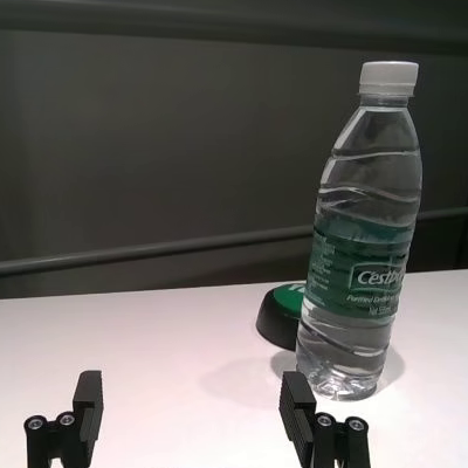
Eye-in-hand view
Input: Planning a pinch grasp on the bottle seen at (x=371, y=181): how wide is it?
[A] 0.109 m
[B] 0.057 m
Output: [B]
Input: What's the physical length of the bottle seen at (x=371, y=181)?
[A] 0.137 m
[B] 0.215 m
[C] 0.088 m
[D] 0.336 m
Output: [B]
